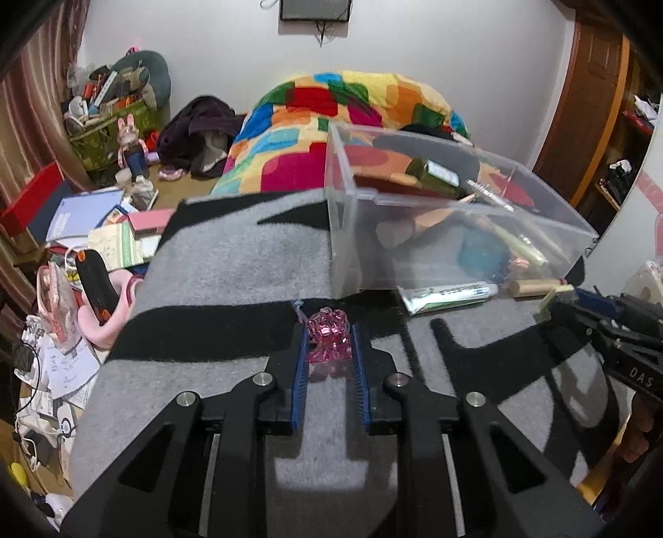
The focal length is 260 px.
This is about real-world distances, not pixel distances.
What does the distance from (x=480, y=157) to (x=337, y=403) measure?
11.85 inches

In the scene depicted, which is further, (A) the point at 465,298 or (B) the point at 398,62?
(B) the point at 398,62

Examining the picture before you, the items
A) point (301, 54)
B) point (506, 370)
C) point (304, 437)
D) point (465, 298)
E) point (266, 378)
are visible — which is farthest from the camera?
point (301, 54)

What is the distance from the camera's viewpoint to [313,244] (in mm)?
194

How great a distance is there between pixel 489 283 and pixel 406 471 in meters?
0.167

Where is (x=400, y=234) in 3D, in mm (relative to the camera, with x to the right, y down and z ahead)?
(37, -18, 132)

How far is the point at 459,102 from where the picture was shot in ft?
4.690

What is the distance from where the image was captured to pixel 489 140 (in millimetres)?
1676

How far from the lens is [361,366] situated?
0.288ft

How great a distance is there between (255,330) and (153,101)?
1717mm

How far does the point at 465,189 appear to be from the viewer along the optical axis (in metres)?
0.251

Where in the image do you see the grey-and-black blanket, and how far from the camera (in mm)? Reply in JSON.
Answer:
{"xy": [232, 265], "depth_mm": 172}

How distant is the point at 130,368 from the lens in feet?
0.344

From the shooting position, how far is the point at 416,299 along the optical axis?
0.512ft

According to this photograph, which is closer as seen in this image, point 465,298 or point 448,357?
point 448,357

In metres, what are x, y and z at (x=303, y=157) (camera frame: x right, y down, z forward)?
(-0.051, -0.200, 0.431)

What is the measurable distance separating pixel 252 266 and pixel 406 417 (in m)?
0.141

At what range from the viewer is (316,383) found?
0.399ft

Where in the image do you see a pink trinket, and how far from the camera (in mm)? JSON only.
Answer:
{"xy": [328, 342], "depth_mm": 114}
